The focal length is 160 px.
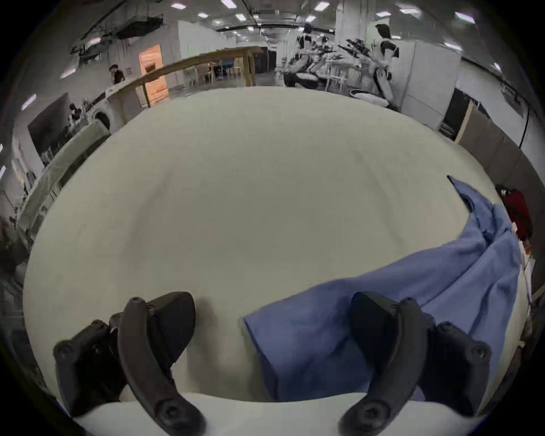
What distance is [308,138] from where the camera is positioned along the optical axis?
216 millimetres

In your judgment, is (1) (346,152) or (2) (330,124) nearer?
(1) (346,152)

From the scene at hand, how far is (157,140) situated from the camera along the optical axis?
0.807ft

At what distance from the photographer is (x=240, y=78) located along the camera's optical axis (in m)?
4.176

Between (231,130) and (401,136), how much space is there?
1.266 ft

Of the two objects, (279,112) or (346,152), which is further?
(279,112)

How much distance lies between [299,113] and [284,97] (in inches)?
7.81

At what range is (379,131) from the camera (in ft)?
0.889

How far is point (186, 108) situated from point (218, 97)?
0.124 metres

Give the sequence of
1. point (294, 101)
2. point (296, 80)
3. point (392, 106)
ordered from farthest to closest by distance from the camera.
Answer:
point (296, 80) → point (392, 106) → point (294, 101)

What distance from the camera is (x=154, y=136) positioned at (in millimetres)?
262

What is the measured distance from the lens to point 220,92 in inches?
20.43

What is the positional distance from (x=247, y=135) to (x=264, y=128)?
0.037 meters

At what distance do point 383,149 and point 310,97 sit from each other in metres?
0.364

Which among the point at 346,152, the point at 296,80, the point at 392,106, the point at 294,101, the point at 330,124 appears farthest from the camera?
the point at 296,80

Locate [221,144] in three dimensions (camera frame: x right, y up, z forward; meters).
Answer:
(-0.073, 0.106, 0.207)

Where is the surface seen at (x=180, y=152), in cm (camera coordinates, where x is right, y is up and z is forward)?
(-13.8, 9.8, 20.2)

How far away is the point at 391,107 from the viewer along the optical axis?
4.705 feet

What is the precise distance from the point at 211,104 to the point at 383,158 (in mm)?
468

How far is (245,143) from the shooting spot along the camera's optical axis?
0.205m

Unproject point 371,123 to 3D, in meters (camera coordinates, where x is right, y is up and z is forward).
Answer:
(0.239, 0.231, 0.300)

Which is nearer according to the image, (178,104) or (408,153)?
(408,153)

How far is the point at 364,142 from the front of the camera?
0.226 m
